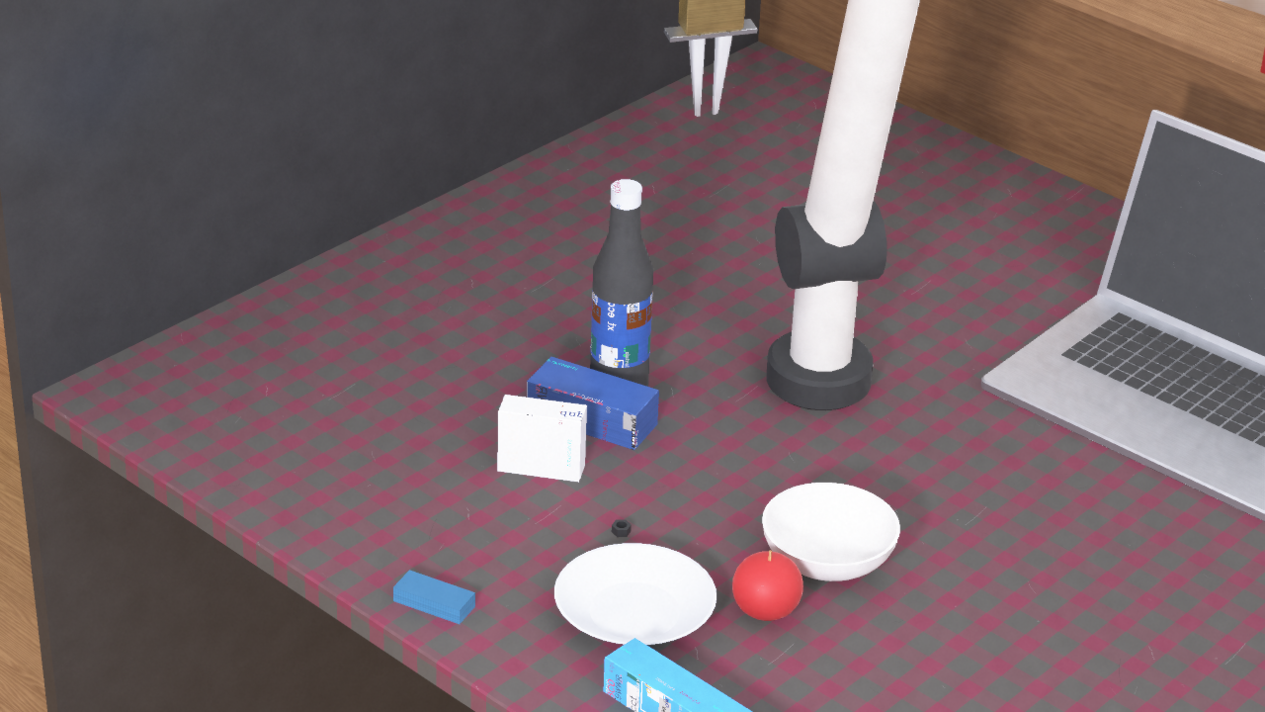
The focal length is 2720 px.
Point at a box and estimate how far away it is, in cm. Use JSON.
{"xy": [604, 399], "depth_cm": 266.2}
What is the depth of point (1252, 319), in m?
2.81
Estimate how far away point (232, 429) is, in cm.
267.2
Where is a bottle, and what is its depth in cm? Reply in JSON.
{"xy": [623, 292], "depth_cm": 266.4}
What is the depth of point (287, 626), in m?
3.17
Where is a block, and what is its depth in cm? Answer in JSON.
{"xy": [434, 596], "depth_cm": 243.9}
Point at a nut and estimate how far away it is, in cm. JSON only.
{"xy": [621, 528], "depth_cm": 254.5}
